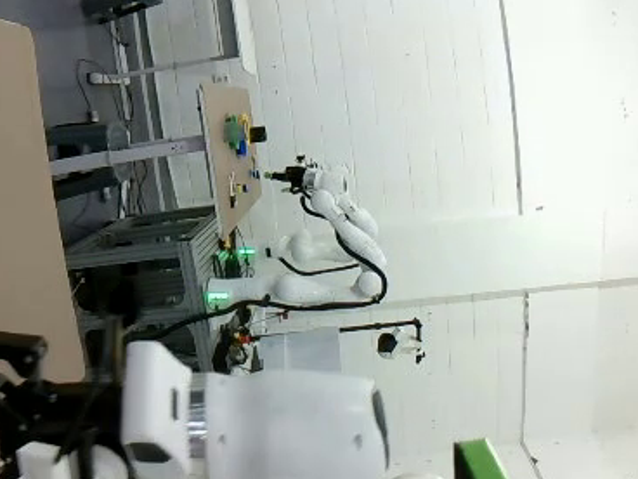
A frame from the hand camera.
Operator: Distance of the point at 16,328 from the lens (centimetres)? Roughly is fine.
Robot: 80cm.
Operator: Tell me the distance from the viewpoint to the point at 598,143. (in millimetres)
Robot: 4088mm.
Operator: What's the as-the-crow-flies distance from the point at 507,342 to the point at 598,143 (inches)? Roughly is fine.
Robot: 62in.
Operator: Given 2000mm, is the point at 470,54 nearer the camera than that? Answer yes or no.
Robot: No.
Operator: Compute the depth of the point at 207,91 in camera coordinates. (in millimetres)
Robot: 2332mm.
